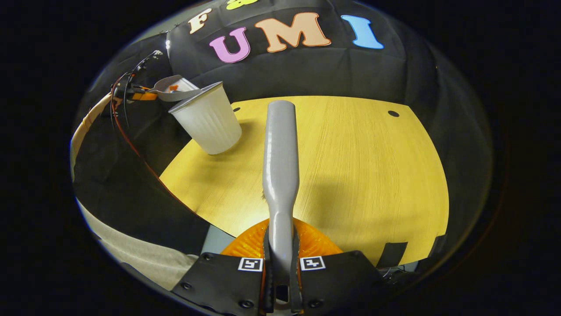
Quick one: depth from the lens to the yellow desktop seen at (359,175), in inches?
10.7 inches.

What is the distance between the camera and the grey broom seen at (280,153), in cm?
11.8 centimeters.

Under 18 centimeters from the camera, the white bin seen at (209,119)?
No.

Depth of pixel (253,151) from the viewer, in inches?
16.7 inches.

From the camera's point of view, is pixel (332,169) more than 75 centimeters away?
No.

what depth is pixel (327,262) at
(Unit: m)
0.063 meters.

